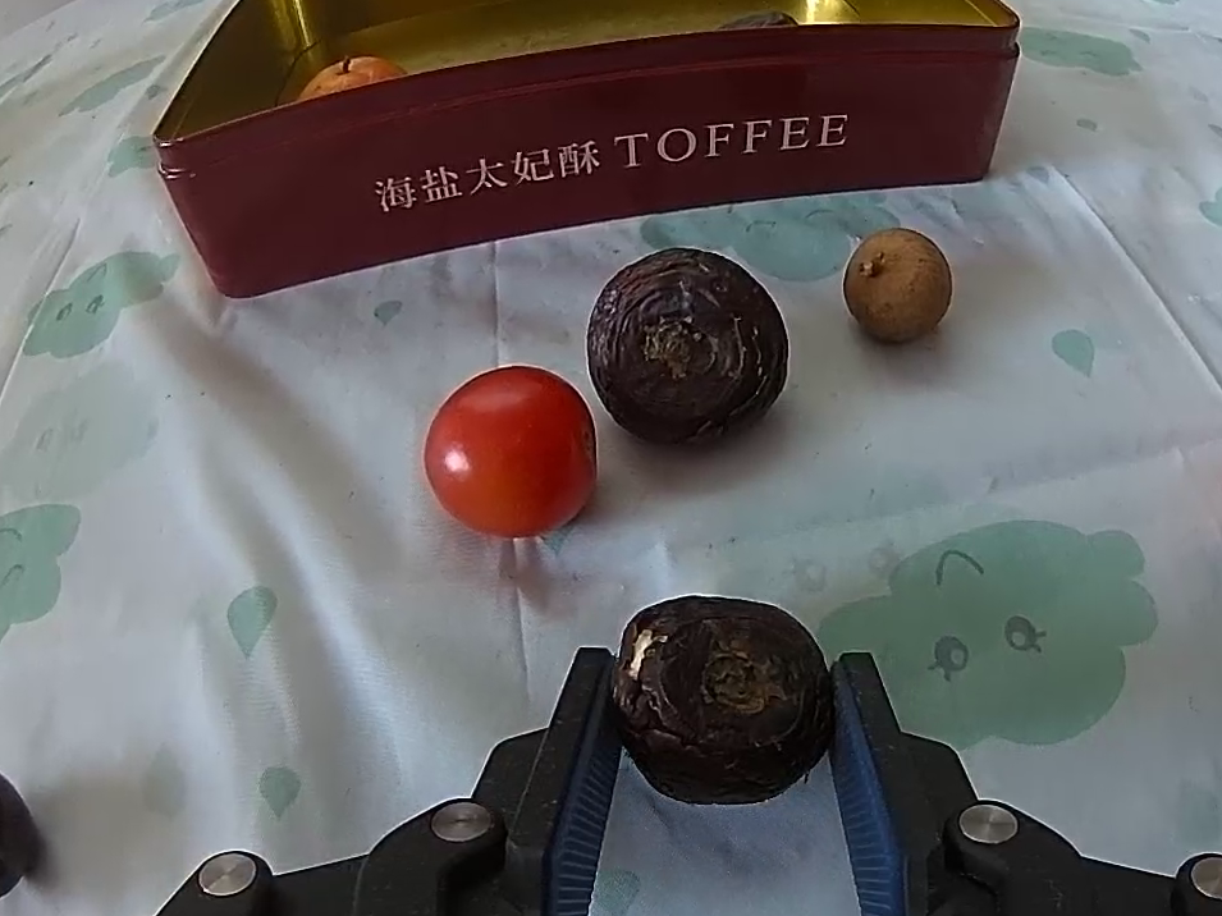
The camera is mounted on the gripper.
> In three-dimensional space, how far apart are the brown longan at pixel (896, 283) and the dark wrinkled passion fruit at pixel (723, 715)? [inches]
4 inches or so.
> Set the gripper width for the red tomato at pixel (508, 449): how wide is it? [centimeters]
About 3 centimeters.
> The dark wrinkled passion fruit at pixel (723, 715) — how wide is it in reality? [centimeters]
Somewhere near 3 centimeters.
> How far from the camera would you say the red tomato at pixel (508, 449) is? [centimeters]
Estimated at 13 centimeters.
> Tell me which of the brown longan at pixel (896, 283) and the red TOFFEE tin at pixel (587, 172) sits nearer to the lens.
It looks like the brown longan is nearer.
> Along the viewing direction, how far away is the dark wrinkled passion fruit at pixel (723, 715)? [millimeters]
105 millimeters.
